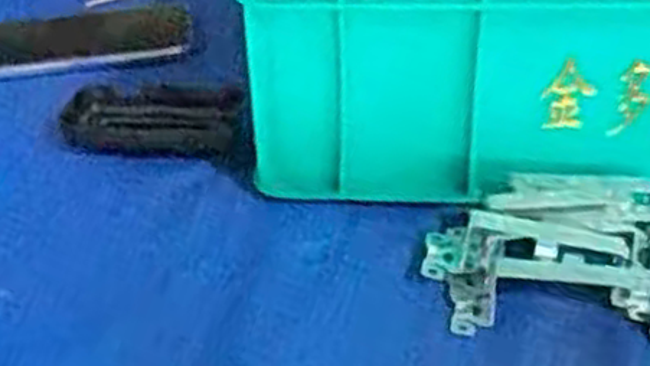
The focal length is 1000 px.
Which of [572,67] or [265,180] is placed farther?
[265,180]

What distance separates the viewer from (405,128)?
53.3 cm

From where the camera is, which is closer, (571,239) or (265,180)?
(571,239)

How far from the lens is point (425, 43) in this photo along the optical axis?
0.501m

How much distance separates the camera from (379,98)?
0.524 metres

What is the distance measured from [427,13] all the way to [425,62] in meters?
0.030

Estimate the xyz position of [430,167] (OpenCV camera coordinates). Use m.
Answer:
(0.056, -0.009, 0.545)

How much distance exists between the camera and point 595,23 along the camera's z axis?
0.482 metres

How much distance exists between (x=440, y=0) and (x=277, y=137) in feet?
0.386

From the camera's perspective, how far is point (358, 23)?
49.4 centimetres

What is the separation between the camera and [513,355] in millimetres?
481

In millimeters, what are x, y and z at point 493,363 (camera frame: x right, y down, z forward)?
(77, 83, 483)

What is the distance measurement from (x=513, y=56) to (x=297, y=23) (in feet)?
0.352

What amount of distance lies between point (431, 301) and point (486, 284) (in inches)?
1.32

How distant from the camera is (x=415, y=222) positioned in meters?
0.535

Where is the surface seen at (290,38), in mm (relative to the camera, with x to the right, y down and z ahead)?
(-18, -74, 503)

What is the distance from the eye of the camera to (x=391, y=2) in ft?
1.589

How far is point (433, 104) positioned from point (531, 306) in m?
0.112

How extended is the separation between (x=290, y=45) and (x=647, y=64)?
17.2cm

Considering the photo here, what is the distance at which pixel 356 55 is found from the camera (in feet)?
1.664

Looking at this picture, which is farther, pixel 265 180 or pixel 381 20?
pixel 265 180
